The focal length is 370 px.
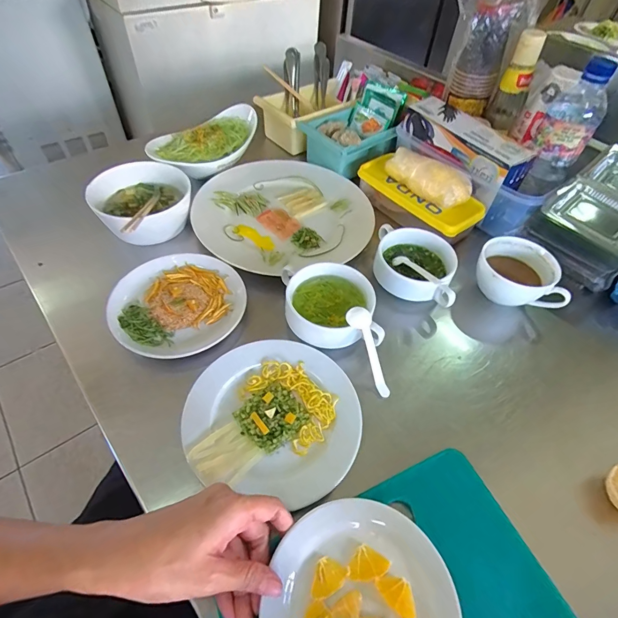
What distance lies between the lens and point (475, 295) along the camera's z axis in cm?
52.6

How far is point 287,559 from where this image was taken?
289mm

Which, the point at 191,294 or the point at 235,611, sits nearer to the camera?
the point at 235,611

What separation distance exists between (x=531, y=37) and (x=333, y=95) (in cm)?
37.0

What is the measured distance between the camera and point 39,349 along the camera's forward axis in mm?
1331

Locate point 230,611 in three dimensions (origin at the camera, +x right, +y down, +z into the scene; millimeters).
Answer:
(-58, 226, 278)

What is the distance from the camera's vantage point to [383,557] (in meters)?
0.296

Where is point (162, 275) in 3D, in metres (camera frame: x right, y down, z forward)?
(-0.191, -0.044, 0.487)

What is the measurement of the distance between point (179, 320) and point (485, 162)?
0.479 meters

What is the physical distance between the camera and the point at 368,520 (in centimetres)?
31.0

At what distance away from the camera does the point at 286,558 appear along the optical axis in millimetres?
289

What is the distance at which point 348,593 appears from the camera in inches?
11.18

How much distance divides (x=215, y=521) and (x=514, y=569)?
247mm

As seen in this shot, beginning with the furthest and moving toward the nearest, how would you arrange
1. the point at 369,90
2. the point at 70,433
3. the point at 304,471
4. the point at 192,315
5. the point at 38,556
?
1. the point at 70,433
2. the point at 369,90
3. the point at 192,315
4. the point at 304,471
5. the point at 38,556

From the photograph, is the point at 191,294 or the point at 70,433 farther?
the point at 70,433

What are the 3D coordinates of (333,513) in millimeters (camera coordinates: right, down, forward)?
(20, 171, 311)

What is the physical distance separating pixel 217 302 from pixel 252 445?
0.610ft

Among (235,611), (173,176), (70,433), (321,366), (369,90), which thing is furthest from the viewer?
(70,433)

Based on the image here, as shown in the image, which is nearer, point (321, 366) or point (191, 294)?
point (321, 366)

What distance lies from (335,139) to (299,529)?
1.906 feet

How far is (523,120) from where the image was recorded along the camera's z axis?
58.3cm

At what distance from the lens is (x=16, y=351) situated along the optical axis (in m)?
1.390

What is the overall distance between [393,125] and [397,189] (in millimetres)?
155
